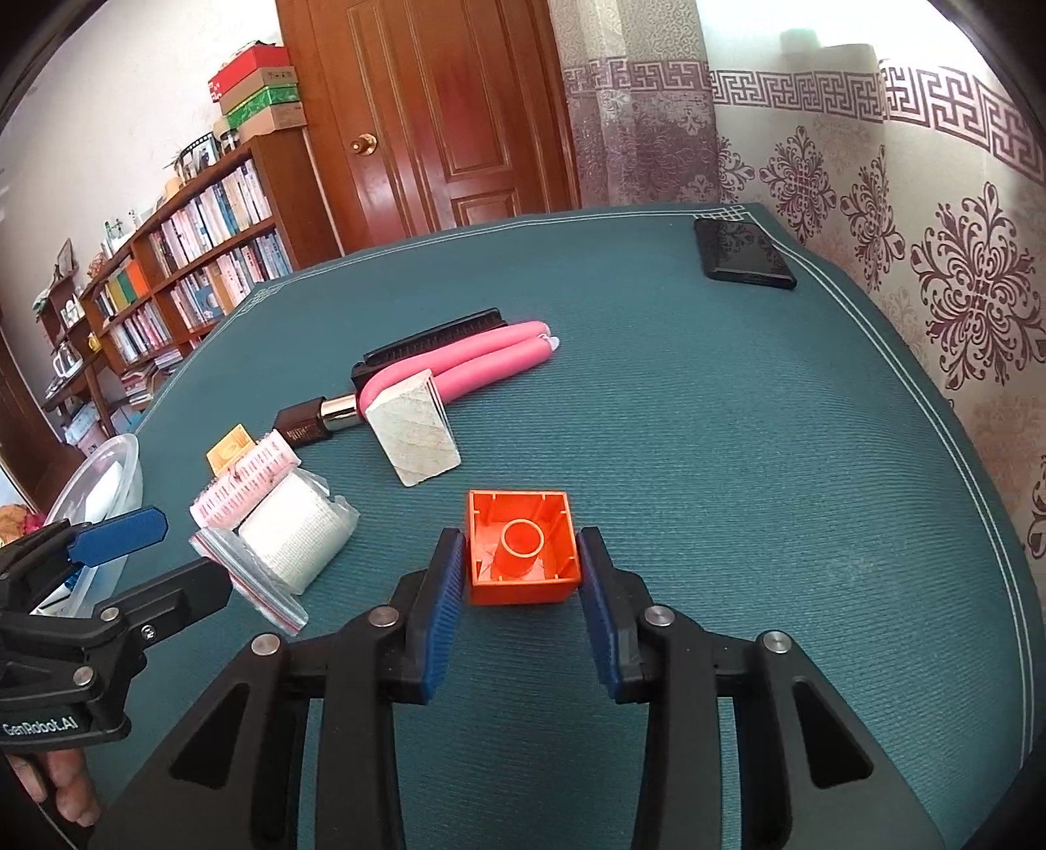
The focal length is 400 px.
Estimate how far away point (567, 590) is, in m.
0.11
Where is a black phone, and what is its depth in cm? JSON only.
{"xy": [739, 252], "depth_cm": 28.5}
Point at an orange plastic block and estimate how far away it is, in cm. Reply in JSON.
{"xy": [521, 532], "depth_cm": 11.7}
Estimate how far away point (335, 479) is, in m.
0.19
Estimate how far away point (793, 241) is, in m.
0.31
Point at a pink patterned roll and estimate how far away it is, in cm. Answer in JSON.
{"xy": [234, 494], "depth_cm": 17.4}
